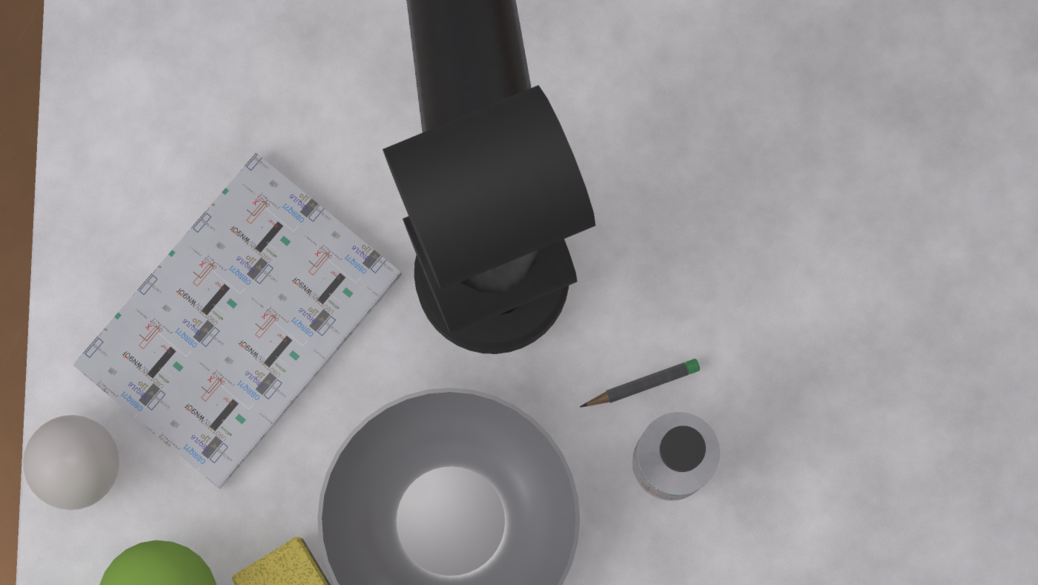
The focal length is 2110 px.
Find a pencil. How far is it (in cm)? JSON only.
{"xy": [646, 383], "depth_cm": 151.8}
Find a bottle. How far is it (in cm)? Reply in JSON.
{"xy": [675, 456], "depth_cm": 139.5}
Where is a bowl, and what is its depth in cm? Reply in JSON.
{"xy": [448, 497], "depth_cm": 151.1}
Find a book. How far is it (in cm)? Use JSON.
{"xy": [237, 320], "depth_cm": 152.3}
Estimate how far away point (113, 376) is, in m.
1.517
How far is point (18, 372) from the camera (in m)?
2.308
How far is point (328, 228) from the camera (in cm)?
153.3
